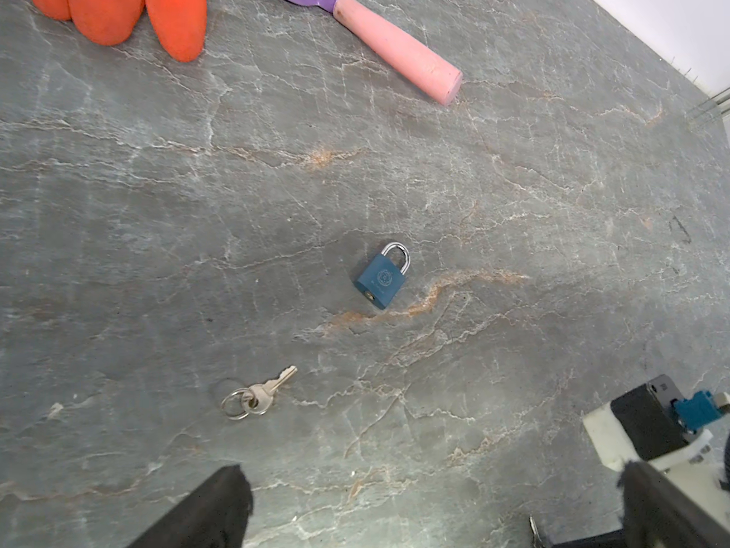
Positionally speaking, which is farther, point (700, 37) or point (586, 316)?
point (700, 37)

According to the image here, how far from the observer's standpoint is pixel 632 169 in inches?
15.96

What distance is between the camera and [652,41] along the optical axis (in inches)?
20.99

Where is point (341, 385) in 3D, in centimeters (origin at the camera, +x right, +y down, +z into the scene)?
(-1.2, 6.0, 22.2)

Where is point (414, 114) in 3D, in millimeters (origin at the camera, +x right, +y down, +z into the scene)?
(40, -118, 294)

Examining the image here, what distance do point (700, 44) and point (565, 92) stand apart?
1.297ft

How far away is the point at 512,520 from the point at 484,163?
253mm

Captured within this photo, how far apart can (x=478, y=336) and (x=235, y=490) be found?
204 mm

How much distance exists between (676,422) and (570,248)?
0.195m

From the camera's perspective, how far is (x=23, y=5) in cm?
21.5

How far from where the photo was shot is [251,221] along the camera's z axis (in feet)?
0.747

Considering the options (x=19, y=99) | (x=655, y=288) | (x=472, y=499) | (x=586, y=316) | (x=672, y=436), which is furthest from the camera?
(x=655, y=288)

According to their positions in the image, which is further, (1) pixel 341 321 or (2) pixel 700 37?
(2) pixel 700 37

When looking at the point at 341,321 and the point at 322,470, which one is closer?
the point at 322,470

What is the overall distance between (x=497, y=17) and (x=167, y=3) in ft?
0.999

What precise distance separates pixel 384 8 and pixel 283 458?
0.317 m

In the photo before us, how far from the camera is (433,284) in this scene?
262 millimetres

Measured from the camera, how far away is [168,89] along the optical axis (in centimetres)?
23.0

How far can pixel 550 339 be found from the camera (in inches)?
11.43

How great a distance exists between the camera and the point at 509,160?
324mm

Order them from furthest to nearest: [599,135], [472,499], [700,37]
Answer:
[700,37], [599,135], [472,499]

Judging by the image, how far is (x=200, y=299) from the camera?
20.8 cm

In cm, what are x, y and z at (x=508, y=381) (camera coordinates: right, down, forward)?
(10.7, 7.5, 26.5)
